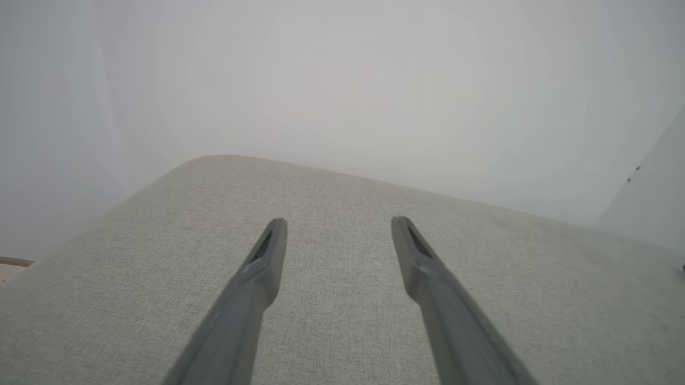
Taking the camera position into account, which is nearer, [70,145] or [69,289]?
[69,289]

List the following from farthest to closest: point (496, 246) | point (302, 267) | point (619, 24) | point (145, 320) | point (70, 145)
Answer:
point (70, 145), point (619, 24), point (496, 246), point (302, 267), point (145, 320)

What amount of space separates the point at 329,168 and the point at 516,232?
425 millimetres

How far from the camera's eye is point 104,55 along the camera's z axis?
574mm

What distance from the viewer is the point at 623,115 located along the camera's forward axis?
1.923 feet

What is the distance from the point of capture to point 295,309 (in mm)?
232

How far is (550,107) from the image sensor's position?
0.585 meters

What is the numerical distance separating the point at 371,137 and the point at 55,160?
76.7 centimetres

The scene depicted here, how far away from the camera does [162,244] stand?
11.01 inches

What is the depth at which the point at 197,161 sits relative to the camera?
0.494 metres

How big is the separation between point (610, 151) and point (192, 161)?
96.2 centimetres

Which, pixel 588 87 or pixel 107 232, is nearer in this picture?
pixel 107 232

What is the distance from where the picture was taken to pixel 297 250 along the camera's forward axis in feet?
0.961

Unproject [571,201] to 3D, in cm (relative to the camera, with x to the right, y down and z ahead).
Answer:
(62.7, 5.0, 69.6)

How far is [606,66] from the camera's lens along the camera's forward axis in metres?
0.534

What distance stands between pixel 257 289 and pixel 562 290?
37.9 centimetres

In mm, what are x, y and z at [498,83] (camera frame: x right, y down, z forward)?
(342, -217, 565)

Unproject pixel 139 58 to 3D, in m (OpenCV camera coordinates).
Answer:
(-0.450, -0.279, 0.576)

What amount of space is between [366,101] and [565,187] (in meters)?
0.575

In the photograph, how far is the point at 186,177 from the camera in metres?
0.426

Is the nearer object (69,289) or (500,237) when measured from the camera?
(69,289)

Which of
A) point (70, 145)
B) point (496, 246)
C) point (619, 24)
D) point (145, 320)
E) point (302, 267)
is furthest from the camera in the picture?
point (70, 145)

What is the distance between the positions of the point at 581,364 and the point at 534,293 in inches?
3.01
